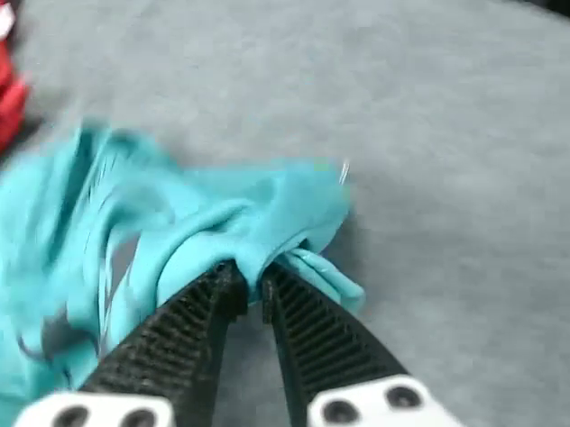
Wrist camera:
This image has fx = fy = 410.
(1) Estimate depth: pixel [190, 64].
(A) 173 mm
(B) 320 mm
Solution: B
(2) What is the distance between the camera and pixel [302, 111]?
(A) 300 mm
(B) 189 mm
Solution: A
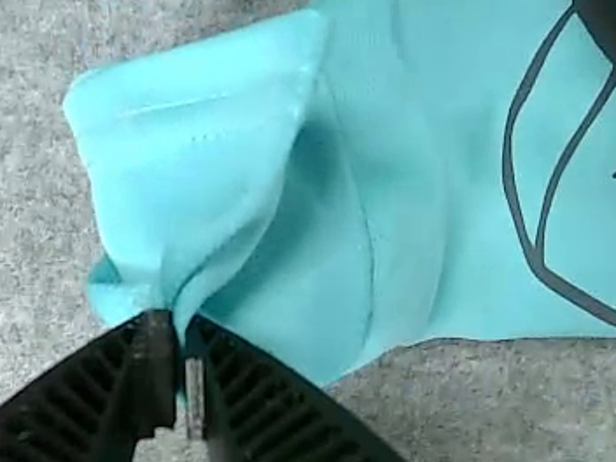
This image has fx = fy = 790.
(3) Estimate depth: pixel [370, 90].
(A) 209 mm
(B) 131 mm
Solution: A
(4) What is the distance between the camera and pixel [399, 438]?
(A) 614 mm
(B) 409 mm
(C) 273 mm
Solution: C
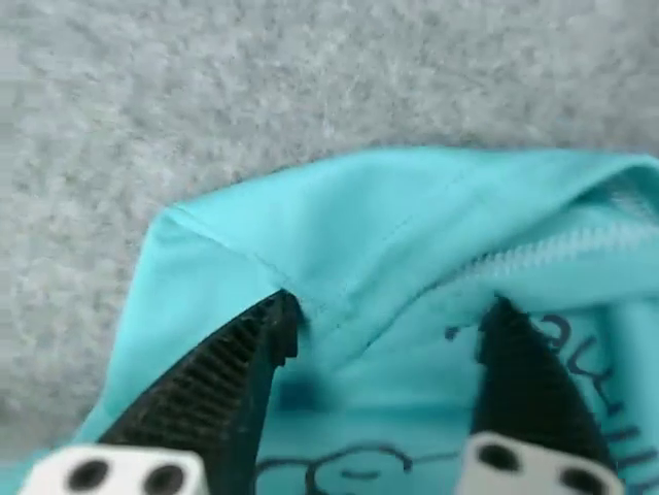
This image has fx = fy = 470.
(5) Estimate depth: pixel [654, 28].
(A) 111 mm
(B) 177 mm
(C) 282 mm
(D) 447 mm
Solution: A
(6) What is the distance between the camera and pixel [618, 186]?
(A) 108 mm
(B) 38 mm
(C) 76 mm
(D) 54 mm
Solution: A
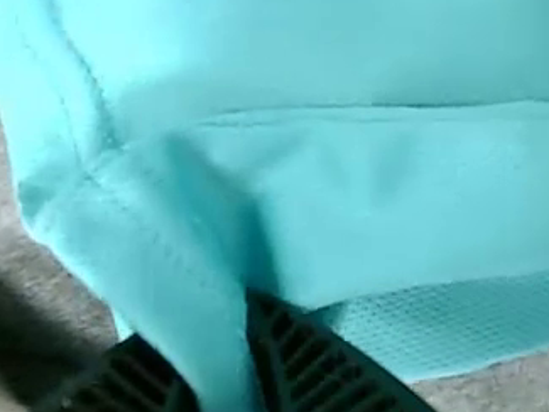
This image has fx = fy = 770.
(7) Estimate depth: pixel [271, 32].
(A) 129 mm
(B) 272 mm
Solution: A
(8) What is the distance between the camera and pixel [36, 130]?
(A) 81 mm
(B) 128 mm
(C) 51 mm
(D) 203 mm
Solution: B
